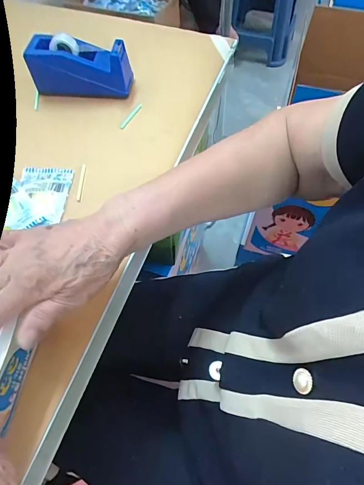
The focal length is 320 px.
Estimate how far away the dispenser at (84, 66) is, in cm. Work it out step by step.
Edge pixels: (25, 63), (131, 68)
Real size: about 16.7 cm
Size in the image = sqrt((131 - 25)^2 + (68 - 63)^2) = 106 px
Distance from the camera = focal length * real size / size in the image = 320 * 16.7 / 106 = 50.4 cm
